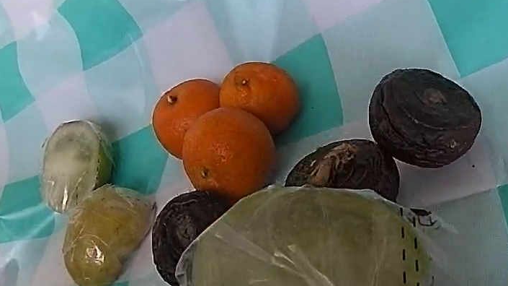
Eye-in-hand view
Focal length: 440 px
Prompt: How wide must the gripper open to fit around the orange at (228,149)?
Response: 4.0 cm

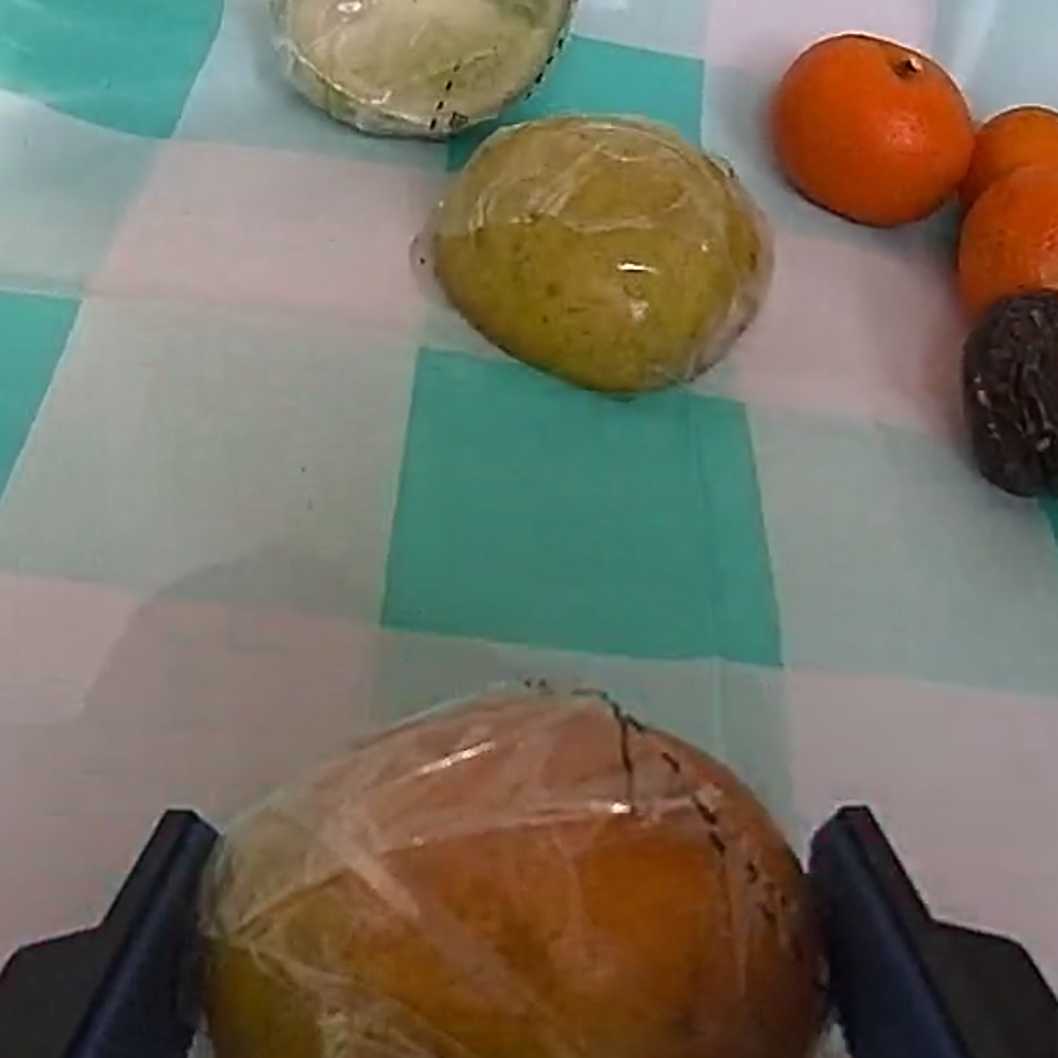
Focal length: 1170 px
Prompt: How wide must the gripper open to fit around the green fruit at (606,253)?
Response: 5.6 cm

